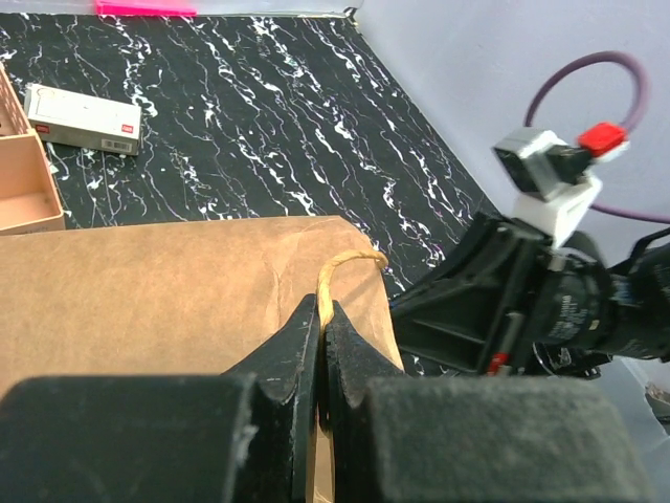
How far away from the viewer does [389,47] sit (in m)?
0.92

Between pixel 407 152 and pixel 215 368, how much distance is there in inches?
26.10

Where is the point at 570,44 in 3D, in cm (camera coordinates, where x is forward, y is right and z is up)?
(65.9, 39.4, 34.1)

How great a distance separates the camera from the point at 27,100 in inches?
17.58

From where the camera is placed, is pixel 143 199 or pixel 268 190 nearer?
pixel 143 199

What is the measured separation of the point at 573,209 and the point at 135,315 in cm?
25.0

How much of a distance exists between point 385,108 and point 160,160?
46.5cm

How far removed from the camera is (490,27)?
0.74 meters

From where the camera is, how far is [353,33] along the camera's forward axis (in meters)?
0.89

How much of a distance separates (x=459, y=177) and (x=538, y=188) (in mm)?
578

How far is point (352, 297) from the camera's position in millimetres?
189

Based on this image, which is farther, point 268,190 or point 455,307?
point 268,190

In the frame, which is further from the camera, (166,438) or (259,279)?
(259,279)

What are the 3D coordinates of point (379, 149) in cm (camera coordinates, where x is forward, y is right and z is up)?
(73.1, 9.2, 18.7)

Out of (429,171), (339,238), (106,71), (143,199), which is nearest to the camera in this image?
(339,238)

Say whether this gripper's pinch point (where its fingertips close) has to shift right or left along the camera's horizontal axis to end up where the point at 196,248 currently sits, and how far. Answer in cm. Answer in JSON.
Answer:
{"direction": "left", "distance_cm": 6.3}

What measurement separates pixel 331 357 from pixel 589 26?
30.58 inches

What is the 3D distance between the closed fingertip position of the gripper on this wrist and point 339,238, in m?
0.07

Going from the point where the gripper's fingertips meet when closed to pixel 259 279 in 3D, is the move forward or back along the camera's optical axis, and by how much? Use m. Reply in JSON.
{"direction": "forward", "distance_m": 0.048}

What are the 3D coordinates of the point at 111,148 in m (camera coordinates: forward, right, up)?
(0.491, -0.260, 0.128)

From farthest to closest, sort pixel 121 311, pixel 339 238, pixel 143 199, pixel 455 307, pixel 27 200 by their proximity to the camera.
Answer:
pixel 143 199
pixel 27 200
pixel 455 307
pixel 339 238
pixel 121 311

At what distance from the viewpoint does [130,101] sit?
0.55m

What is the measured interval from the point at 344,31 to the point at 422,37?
166 millimetres

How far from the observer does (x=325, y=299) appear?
0.439 feet

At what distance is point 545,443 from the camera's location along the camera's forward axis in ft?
0.10

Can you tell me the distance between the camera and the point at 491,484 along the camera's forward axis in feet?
0.09

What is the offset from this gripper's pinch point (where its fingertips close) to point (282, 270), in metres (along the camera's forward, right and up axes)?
(0.050, -0.020, 0.011)
